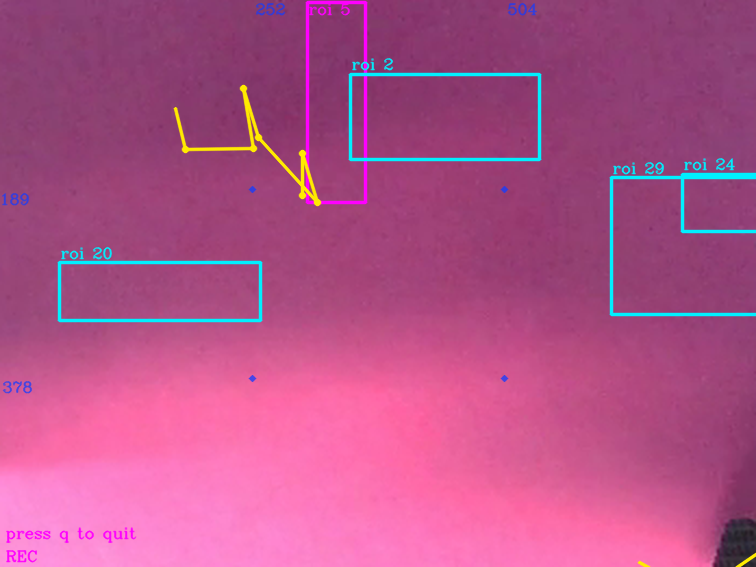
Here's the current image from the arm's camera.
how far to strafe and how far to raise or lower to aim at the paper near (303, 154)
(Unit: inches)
0.1 inches left / 1.6 inches up
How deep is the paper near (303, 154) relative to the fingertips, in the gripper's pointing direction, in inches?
Approximately 0.7 inches
